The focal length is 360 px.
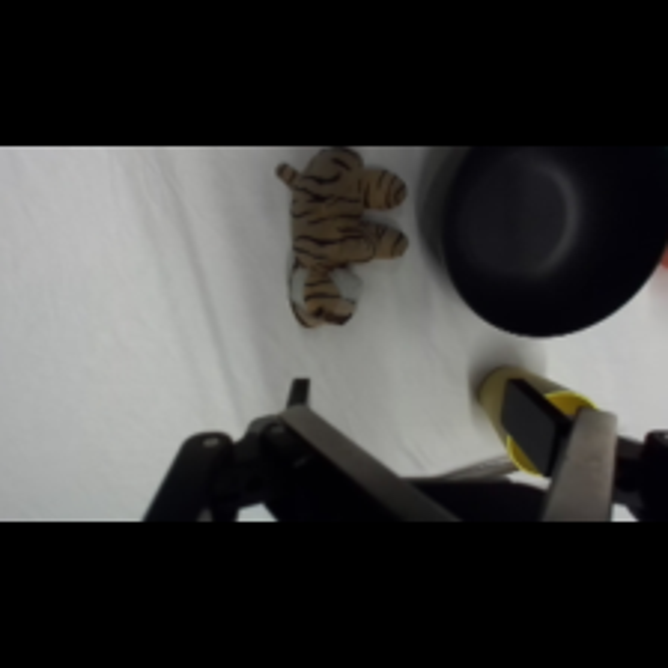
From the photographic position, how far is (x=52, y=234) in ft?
1.020

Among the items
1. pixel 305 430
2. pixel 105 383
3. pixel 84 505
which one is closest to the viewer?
pixel 305 430

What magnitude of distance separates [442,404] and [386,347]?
88 millimetres

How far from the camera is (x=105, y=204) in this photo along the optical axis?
1.004 feet

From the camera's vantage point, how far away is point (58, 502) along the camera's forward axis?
0.389 metres

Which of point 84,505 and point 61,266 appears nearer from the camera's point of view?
point 61,266

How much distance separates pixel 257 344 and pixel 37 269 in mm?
203

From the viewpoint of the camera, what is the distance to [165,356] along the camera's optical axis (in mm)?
346

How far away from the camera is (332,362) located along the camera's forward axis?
1.164 feet

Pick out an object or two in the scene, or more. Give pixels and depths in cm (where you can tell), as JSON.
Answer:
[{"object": "tiger", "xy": [341, 231], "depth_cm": 26.0}, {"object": "yellow cup", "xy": [496, 395]}, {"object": "black bowl", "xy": [544, 240], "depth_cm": 32.7}]

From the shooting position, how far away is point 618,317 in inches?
13.90

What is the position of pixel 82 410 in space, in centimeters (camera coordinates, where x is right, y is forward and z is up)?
(-25.2, 35.9, -7.1)

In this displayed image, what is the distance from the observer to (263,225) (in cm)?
31.6

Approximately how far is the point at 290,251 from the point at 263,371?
118mm

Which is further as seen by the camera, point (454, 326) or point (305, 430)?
point (454, 326)

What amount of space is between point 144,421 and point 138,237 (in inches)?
7.18

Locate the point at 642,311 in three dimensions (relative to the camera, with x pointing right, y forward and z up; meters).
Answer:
(0.300, 0.352, 0.026)

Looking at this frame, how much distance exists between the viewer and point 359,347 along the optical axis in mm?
351
